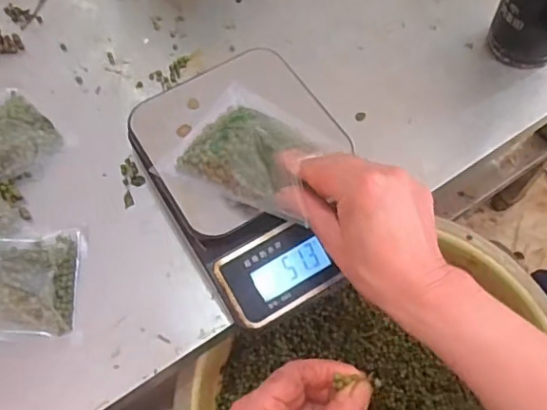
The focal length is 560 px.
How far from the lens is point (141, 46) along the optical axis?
581mm

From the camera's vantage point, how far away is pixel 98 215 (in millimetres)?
490

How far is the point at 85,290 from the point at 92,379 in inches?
2.82

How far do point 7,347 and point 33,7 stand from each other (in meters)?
0.376

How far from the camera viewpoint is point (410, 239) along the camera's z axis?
0.350m

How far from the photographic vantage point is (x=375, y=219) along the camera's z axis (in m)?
0.343

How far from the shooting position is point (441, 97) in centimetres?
53.7

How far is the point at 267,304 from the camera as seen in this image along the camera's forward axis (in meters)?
0.426

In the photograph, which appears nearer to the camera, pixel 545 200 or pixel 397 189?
pixel 397 189

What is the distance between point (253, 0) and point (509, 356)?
0.444 m

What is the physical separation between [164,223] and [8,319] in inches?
5.53

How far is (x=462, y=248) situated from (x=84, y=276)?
1.169 ft

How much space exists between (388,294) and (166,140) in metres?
0.224

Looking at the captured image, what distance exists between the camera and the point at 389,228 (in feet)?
1.134

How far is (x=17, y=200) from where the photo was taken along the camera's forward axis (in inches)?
19.60

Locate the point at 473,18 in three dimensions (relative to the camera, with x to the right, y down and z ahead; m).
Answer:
(0.205, -0.191, 0.577)

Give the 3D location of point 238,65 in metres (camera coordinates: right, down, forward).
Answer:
(-0.030, -0.119, 0.481)

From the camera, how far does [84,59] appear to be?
57.5 cm

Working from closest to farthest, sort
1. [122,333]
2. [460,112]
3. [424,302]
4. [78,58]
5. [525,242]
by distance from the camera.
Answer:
[424,302]
[122,333]
[460,112]
[78,58]
[525,242]

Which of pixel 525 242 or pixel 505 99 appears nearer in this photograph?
pixel 505 99

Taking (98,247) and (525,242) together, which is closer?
(98,247)

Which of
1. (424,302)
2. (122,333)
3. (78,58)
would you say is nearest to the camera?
(424,302)

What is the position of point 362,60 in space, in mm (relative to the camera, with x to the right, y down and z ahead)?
(89, -145, 566)
